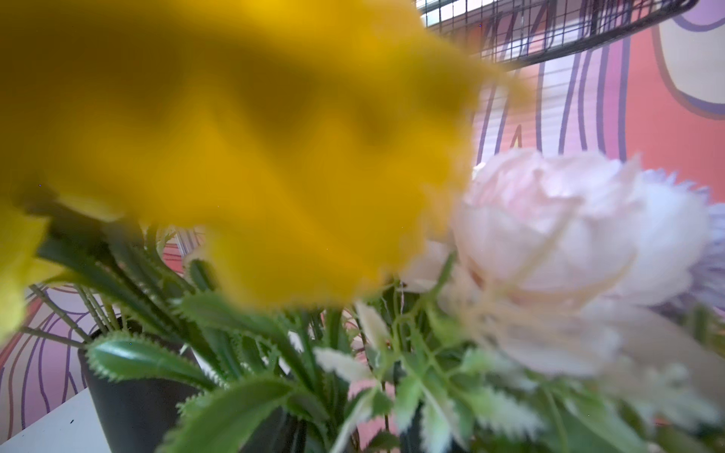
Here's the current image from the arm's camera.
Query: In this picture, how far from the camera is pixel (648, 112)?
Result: That's 24.2 cm.
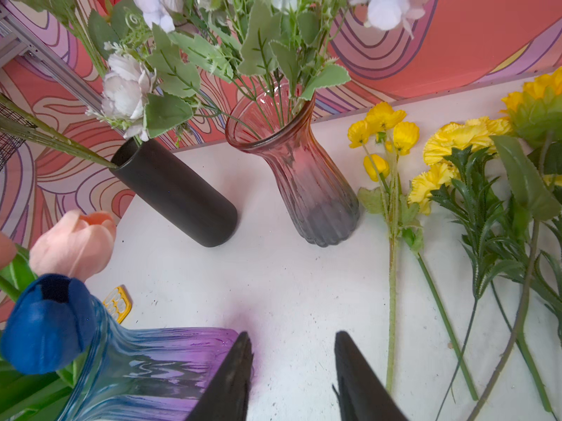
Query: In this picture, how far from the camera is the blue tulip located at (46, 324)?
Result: That's 11.4 cm.
